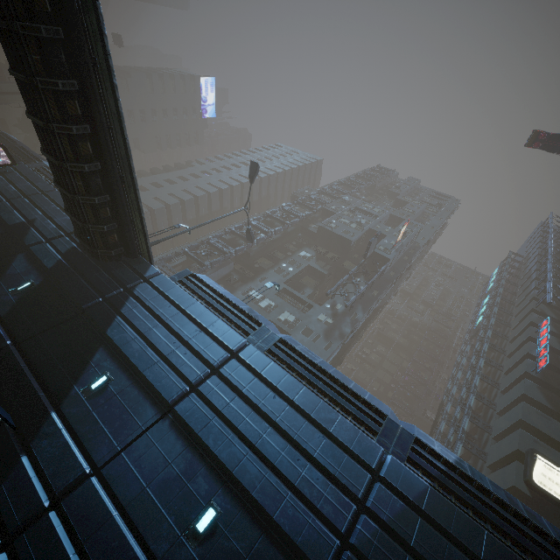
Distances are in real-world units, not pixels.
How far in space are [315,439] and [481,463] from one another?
25402 millimetres

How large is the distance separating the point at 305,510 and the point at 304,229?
1622 inches

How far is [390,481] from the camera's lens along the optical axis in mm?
8086

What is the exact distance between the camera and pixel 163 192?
52.3 m

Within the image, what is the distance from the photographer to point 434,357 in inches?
2368

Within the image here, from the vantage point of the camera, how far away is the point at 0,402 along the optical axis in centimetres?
864

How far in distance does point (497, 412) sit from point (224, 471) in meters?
30.7

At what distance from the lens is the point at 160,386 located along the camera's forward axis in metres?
9.43

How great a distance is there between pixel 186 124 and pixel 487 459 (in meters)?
90.0

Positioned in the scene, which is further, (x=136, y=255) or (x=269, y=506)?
(x=136, y=255)

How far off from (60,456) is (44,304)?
6.83m

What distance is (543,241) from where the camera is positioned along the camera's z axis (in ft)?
158

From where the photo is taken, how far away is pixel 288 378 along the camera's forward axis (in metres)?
10.2

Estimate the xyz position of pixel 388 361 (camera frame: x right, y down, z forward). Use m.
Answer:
(23.17, 17.40, 59.56)

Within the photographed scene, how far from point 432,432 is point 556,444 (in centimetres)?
1363

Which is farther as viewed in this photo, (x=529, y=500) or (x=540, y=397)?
(x=540, y=397)

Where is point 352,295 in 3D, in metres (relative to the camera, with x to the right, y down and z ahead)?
(9.35, 1.98, 36.25)

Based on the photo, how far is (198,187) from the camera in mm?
56625

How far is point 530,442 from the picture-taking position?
2145cm

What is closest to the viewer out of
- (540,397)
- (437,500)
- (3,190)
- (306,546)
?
(306,546)

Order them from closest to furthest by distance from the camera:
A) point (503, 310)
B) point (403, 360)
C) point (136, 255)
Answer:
point (136, 255), point (503, 310), point (403, 360)

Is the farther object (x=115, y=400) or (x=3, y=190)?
(x=3, y=190)

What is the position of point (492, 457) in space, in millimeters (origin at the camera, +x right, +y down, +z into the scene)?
(17820, 14881, 23516)
